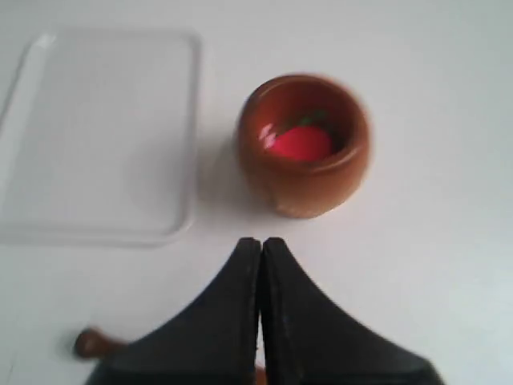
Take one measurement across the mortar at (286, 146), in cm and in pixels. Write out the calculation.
Actual size ≈ 9.7 cm
Edge pixels: (236, 146), (371, 146)
Size in pixels = 371 − 236 = 135 px
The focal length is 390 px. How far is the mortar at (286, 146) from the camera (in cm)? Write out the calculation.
Distance from the camera = focal length × actual size / size in pixels = 390 × 9.7 / 135 = 28.0 cm
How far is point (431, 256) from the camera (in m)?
0.347
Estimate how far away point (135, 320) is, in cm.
32.5
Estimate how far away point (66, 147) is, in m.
0.394
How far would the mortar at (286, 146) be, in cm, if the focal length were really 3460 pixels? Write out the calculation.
Distance from the camera = focal length × actual size / size in pixels = 3460 × 9.7 / 135 = 248.6 cm
